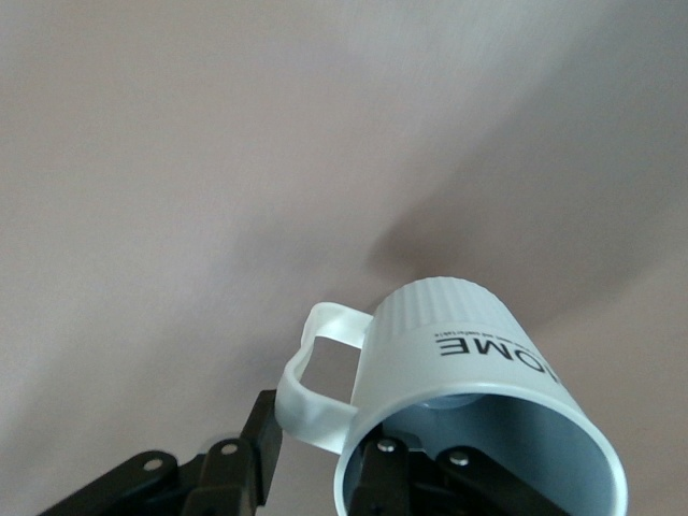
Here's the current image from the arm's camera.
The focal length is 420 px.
(1) Which is closer to where the photo was taken from, the surface at <270, 44> or the surface at <552, 466>?
Solution: The surface at <552, 466>
(2) Find the depth of the surface at <277, 223>. (Unit: inches)
Solution: Approx. 9.3 inches
(3) What's the distance from my viewpoint to the surface at <555, 330> (inches)?
Solution: Approx. 9.2 inches
(4) Of the surface at <502, 433> and the surface at <514, 230>, which lies nearer to the camera?
Solution: The surface at <502, 433>
(5) How far back from the lens is the surface at <533, 170> (inches)?
Solution: Approx. 8.3 inches
